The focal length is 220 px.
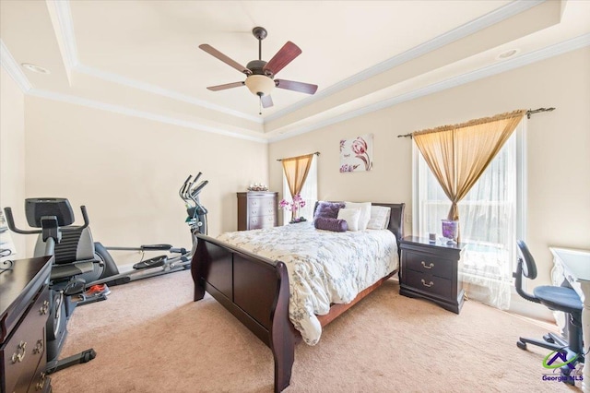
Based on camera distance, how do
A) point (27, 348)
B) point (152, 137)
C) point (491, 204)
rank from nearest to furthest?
point (27, 348) → point (491, 204) → point (152, 137)

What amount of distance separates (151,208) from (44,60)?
2341 millimetres

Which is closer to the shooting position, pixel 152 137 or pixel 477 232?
pixel 477 232

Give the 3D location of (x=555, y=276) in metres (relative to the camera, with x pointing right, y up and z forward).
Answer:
(2.61, -0.80, 2.22)

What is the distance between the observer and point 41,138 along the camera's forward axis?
3105 mm

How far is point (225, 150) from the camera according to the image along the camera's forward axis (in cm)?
501

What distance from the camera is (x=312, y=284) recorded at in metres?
1.76

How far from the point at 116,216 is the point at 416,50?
501cm

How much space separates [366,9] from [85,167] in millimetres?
4355

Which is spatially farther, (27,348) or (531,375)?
(531,375)

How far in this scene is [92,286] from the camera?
295cm

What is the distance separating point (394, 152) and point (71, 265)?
432cm

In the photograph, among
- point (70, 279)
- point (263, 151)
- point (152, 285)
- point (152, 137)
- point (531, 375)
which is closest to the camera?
point (531, 375)

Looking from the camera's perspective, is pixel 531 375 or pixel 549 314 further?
pixel 549 314

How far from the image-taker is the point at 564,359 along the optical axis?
170cm

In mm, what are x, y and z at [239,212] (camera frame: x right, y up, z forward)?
(-1274, -369, 5051)

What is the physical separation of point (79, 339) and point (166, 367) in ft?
3.39

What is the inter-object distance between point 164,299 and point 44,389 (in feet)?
5.11

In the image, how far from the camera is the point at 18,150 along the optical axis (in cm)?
282

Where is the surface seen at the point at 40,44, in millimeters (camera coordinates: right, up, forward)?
(-2511, 1494, 2178)

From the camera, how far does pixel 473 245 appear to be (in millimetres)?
2770

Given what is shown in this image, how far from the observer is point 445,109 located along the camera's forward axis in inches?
118

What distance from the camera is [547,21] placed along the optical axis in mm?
1974
